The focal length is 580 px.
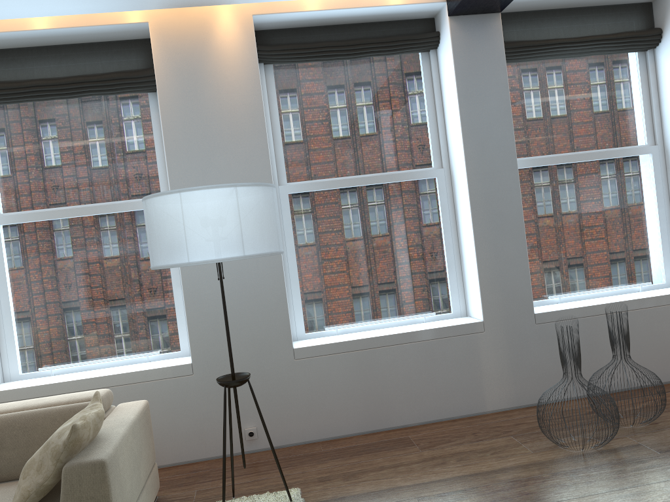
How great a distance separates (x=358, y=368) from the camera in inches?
162

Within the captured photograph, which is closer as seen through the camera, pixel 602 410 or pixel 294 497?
pixel 294 497

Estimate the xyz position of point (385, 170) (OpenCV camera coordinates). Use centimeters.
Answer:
(39, -63, 450)

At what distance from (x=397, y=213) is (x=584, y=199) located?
5.08 feet

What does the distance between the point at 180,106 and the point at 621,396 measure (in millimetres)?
3776

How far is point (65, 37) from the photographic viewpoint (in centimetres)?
398

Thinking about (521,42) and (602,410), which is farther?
(521,42)

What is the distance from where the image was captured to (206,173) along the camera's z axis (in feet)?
13.0

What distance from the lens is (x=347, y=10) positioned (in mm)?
4113

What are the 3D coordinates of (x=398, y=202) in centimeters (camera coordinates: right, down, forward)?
(49, -38, 448)

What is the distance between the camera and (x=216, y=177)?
156 inches

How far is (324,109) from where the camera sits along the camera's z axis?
4.44m

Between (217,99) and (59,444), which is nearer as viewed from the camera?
(59,444)

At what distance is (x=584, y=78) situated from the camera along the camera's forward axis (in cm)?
471

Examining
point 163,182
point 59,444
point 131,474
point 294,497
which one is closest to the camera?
point 59,444

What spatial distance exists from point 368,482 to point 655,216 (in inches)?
128

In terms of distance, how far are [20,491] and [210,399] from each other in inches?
61.1

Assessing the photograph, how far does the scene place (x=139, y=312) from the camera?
4.23 m

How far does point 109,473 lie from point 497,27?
379 cm

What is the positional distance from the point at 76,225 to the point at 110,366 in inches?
41.2

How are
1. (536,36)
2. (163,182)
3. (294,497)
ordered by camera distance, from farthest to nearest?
(536,36)
(163,182)
(294,497)

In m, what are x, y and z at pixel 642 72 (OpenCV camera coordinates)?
(2.53, -1.47, 4.77)

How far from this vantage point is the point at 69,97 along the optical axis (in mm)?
4120
